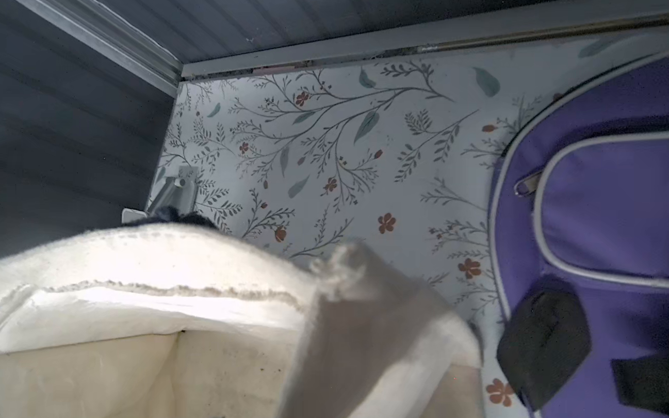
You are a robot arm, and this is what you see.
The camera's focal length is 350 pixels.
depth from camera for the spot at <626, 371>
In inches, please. Estimated at 7.7 in.
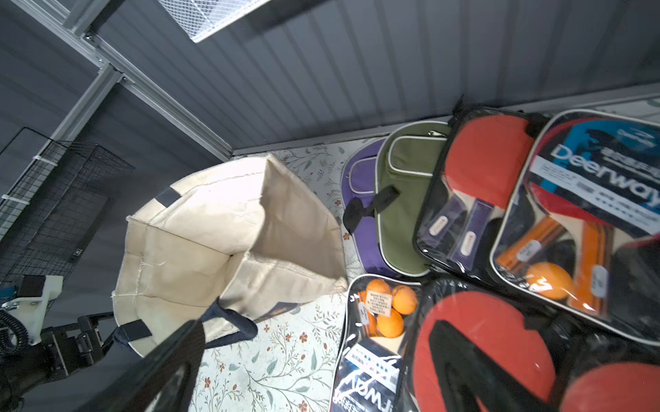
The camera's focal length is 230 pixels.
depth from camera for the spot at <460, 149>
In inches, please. Estimated at 15.5 in.
